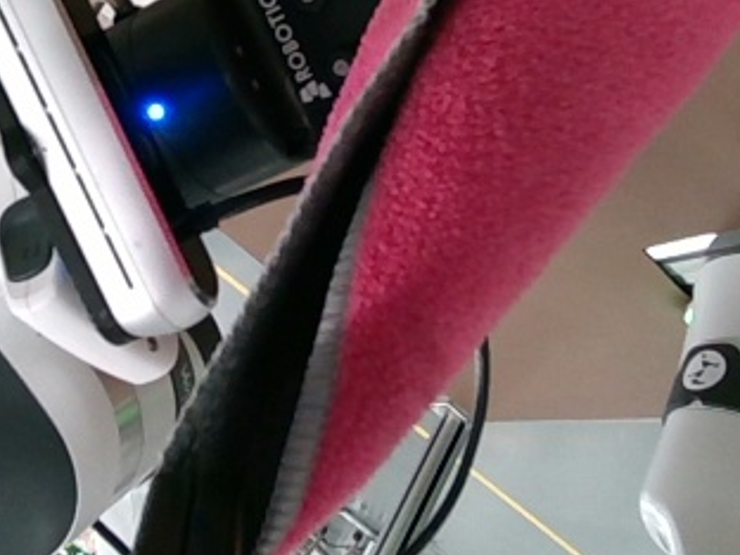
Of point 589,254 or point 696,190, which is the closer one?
point 696,190

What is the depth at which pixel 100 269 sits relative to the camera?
31.9 centimetres

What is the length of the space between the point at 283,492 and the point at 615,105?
95 millimetres

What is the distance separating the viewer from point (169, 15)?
31.9 centimetres

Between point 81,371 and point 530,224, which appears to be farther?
point 81,371

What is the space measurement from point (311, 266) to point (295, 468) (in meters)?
0.04

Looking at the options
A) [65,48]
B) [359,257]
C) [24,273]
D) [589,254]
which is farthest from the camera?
[589,254]

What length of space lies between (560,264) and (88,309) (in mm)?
694

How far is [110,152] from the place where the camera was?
1.016 ft

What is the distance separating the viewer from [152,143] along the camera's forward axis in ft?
1.06

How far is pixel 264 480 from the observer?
16.2 cm

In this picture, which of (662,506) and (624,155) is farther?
(662,506)

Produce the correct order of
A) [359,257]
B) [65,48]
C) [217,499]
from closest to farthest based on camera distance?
[217,499] < [359,257] < [65,48]

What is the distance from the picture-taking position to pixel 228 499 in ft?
0.49

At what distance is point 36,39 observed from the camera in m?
0.30

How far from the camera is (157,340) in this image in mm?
371

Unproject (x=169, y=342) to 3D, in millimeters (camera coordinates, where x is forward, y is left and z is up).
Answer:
(378, 83, -27)

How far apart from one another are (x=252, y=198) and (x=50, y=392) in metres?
0.11

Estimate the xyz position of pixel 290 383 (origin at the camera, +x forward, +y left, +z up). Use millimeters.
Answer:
(166, 14, -19)

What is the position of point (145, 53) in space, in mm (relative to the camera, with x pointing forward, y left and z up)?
(320, 81, 81)

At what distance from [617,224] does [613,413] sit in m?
0.39

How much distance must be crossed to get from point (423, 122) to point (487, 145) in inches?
0.49

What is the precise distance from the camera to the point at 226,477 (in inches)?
6.08
